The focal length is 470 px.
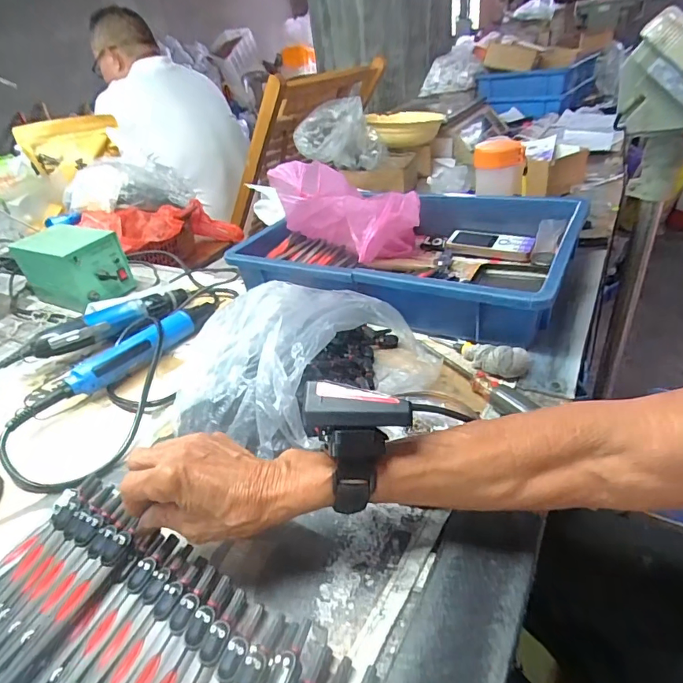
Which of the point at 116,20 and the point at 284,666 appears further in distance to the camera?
the point at 116,20

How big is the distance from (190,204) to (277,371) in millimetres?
840

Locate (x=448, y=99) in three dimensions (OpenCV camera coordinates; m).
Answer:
(0.344, -0.781, 1.502)

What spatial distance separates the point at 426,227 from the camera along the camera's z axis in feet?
2.409

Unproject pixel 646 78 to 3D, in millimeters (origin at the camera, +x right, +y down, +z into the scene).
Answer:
(410, -354, 626)

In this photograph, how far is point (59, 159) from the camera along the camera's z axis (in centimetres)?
109.8

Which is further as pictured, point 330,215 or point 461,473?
point 330,215

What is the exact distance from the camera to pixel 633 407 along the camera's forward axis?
274mm

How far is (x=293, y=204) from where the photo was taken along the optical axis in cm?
61.7

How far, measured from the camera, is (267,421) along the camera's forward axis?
406 millimetres

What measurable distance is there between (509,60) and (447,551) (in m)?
1.604

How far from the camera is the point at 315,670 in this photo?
280 mm

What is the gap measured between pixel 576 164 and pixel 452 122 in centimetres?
38.5

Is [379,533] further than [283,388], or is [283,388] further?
[283,388]

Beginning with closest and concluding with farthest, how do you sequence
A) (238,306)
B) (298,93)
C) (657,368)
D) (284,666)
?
1. (284,666)
2. (238,306)
3. (298,93)
4. (657,368)

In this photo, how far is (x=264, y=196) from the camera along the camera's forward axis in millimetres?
847

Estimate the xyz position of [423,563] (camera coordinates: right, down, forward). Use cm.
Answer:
(5.7, 15.5, 32.4)

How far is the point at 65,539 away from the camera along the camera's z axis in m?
0.343

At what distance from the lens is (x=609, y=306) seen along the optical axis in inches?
35.33

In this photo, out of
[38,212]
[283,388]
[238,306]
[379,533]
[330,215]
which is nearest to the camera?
[379,533]

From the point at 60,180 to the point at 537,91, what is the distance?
4.389 feet

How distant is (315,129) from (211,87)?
2.670 feet

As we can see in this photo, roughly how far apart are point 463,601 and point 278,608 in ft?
0.399
